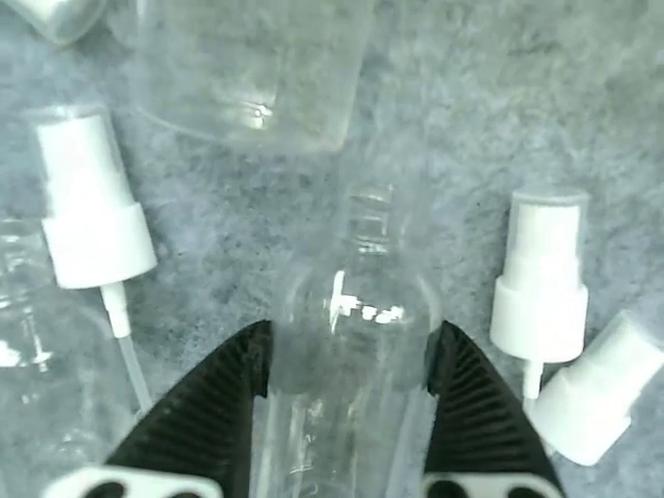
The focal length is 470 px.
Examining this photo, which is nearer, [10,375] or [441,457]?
[441,457]

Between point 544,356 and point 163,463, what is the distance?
87mm

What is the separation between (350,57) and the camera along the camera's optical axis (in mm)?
110

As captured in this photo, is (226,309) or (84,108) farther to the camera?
(226,309)

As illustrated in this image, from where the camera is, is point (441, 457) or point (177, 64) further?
point (177, 64)

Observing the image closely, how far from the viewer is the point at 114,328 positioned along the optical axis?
124mm

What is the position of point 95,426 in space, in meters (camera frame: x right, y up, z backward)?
(-0.084, -0.060, -0.158)

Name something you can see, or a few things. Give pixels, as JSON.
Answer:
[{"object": "clear bottle", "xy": [363, 270]}]

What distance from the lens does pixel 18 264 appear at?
135mm

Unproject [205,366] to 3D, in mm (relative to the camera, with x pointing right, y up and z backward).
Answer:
(-31, -26, -105)

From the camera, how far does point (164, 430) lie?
0.283 ft

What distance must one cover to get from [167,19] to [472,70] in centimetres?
7.2

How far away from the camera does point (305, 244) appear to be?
129 millimetres

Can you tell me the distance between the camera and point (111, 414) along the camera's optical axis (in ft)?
0.511

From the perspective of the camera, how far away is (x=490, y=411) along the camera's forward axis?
0.304ft

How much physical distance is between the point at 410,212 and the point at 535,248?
32 millimetres

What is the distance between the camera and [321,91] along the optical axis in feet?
0.371

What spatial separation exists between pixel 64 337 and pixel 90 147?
6.7 centimetres
